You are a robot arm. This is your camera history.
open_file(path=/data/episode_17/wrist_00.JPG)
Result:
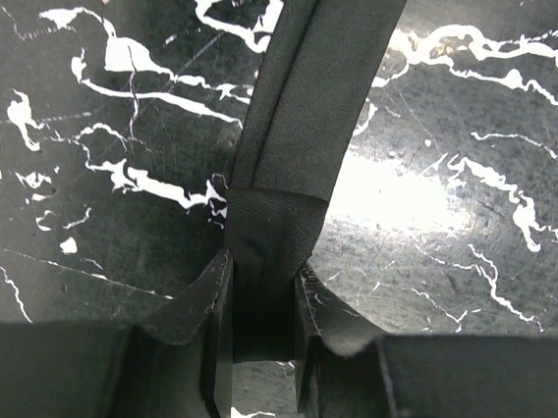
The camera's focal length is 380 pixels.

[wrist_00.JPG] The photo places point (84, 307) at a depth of 15.5 cm.
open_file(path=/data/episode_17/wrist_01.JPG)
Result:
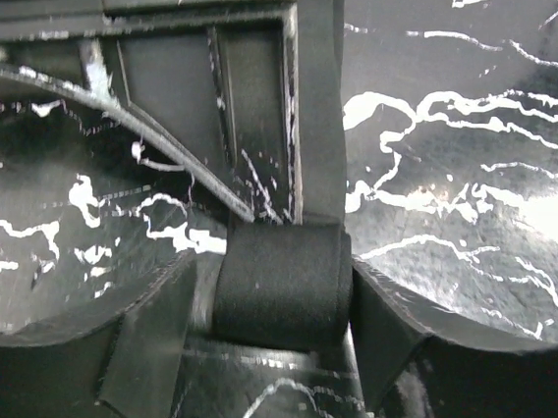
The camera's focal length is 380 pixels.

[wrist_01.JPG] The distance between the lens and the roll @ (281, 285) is 12.7 cm.
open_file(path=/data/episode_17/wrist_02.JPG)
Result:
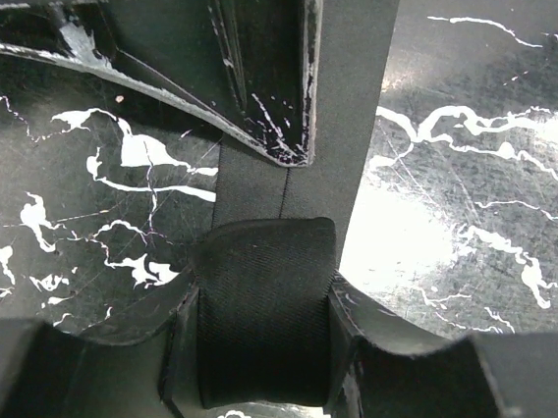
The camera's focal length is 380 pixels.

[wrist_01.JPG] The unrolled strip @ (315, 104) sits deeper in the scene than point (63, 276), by 3.6 cm.
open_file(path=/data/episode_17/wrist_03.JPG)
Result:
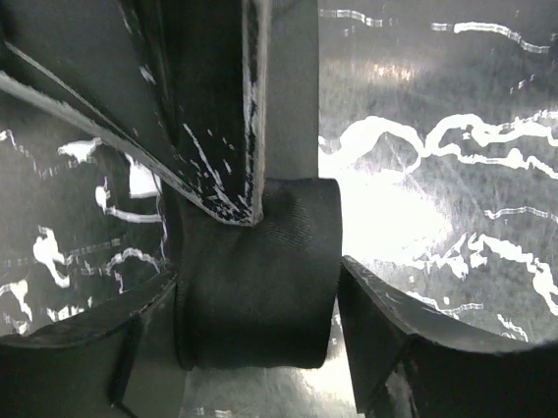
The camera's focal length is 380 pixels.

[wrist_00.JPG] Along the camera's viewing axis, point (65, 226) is 15.3 cm out.
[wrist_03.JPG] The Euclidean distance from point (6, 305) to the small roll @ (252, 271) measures 10.0 cm.
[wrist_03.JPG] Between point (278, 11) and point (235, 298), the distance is 11.3 cm.
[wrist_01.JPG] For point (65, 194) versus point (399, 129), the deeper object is point (399, 129).
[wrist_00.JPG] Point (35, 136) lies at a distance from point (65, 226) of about 3.7 cm.
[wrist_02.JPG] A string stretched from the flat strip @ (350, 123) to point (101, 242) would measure 11.2 cm.
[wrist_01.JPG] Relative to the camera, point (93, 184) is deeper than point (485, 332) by 8.1 cm.
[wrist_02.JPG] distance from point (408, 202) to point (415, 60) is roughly 6.2 cm
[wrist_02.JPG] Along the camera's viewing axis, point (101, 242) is 14.9 cm out.
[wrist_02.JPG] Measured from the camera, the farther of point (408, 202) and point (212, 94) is point (408, 202).
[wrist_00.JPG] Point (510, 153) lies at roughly 15.9 cm from the camera.
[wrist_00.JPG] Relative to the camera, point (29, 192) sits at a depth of 15.2 cm.
